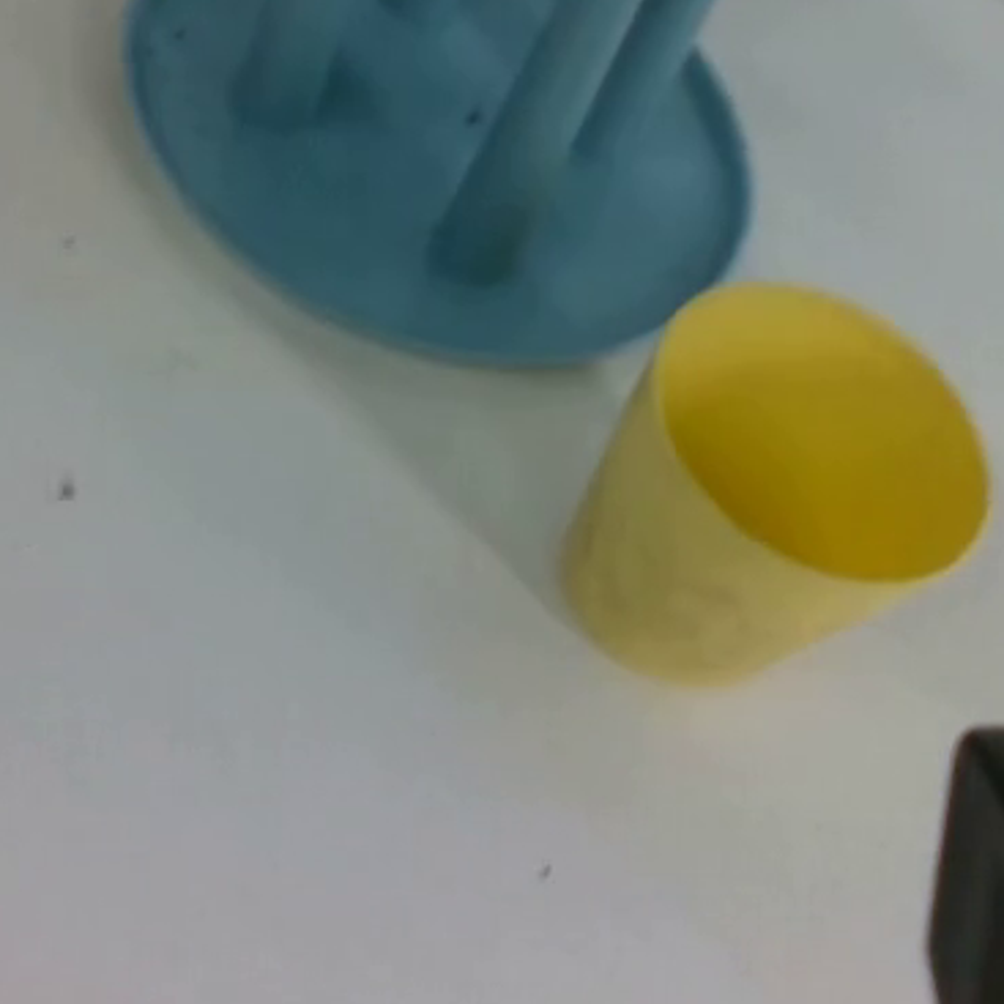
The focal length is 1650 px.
- Let me know whether the yellow cup exceeds 0.1m in width. Yes or no?
- no
- In this picture, how far from the camera is the yellow cup? Answer in a sentence.
- From where the picture was taken, the yellow cup is about 0.408m away.
